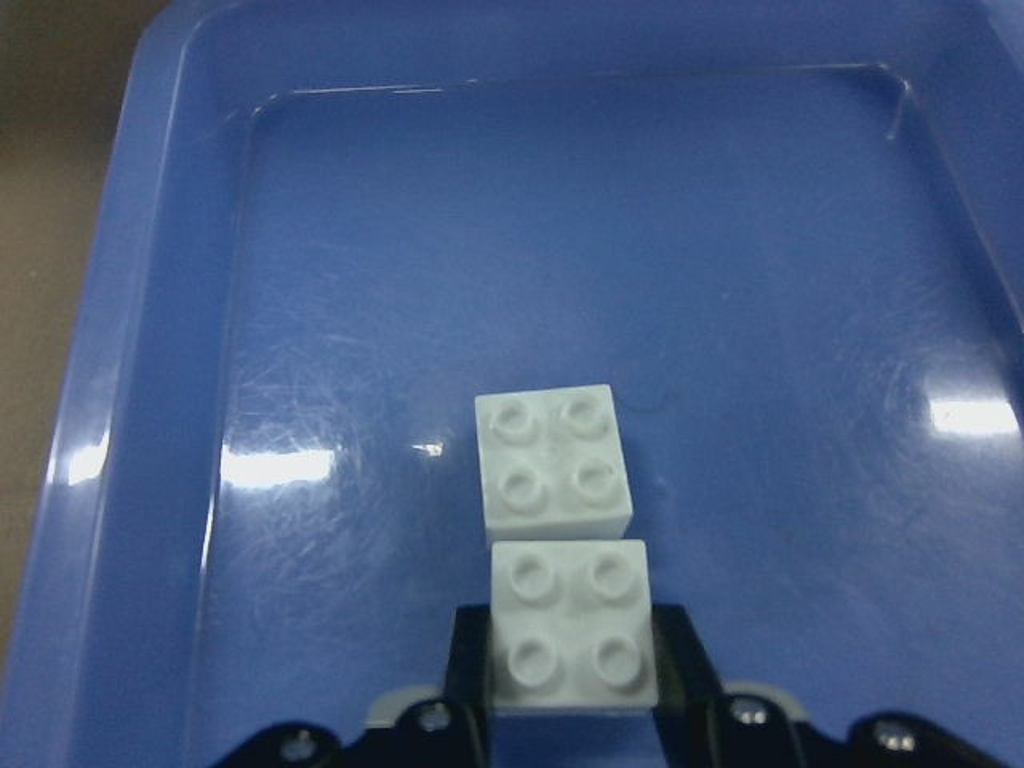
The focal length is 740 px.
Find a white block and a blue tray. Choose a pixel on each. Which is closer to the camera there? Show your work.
White block: at (570, 600), depth ≈ 14.8 cm
Blue tray: at (741, 215), depth ≈ 22.4 cm
Comparison: 14.8 < 22.4
Answer: white block
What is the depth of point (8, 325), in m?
0.204
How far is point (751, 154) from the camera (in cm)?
23.5
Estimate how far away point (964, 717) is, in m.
0.160
